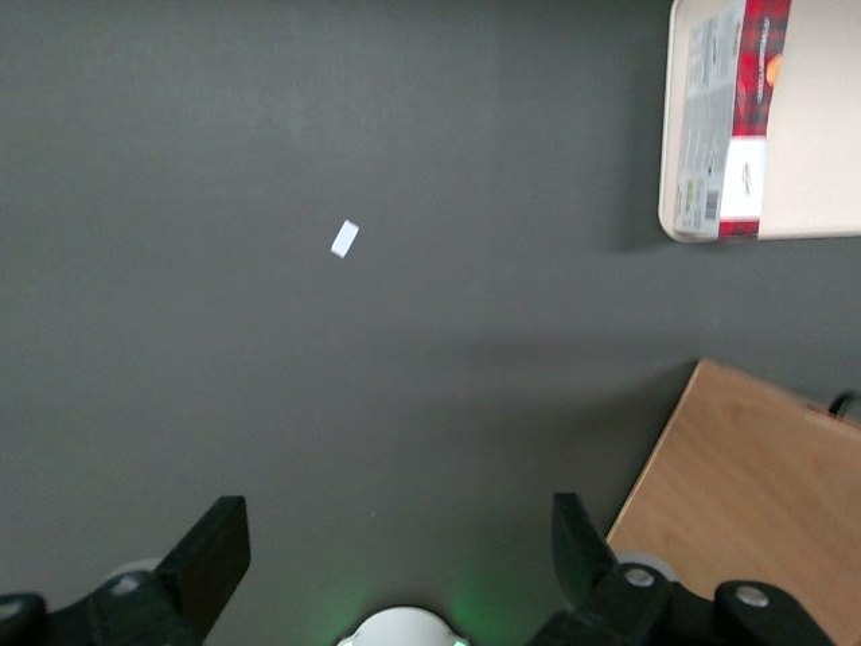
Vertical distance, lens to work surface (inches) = 23.6
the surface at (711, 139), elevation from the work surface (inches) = 2.7
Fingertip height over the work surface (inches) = 17.8
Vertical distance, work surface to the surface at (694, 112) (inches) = 1.3
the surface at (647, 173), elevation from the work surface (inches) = 0.0
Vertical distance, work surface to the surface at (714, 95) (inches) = 2.7
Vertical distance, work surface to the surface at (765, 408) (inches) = 5.4
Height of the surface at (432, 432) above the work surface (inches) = 0.0
